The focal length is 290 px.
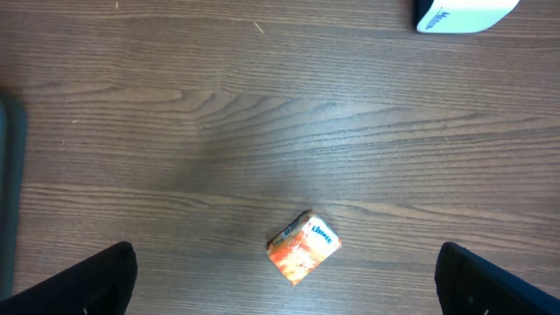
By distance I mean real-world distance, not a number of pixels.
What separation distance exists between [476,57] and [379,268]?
11.37 inches

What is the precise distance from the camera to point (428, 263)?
355 millimetres

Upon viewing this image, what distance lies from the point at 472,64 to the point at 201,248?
0.406 meters

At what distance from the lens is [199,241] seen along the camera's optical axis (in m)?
0.350

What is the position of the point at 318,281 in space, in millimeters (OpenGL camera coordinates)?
(45, -153, -354)

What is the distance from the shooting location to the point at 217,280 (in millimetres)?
352

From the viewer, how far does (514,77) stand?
13.79 inches

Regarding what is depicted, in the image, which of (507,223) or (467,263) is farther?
(507,223)

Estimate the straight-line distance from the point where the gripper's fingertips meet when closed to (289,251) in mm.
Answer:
241

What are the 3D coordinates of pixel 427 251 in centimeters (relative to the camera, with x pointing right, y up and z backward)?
(18.3, -11.7, -35.5)

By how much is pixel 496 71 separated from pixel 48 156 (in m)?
0.564

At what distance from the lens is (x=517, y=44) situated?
34.9 cm

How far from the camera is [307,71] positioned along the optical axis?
0.346m

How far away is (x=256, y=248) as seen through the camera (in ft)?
1.151

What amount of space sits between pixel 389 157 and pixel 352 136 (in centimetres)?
5.4

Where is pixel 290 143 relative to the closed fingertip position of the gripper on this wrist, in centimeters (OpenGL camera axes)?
(1.2, 5.3, -25.3)

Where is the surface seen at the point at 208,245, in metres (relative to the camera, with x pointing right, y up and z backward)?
(-0.090, -0.107, -0.350)

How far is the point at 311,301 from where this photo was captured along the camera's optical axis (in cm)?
35.4

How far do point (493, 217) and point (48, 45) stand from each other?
591 mm

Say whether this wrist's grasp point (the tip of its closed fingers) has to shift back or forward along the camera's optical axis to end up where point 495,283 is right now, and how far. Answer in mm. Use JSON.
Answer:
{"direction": "back", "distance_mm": 29}

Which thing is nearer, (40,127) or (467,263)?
(467,263)

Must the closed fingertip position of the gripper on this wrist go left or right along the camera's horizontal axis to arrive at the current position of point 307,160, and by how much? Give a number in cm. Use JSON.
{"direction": "right", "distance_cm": 3.2}

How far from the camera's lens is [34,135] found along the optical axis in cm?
34.4

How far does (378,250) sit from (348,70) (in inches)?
8.91

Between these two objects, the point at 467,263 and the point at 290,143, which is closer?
the point at 467,263
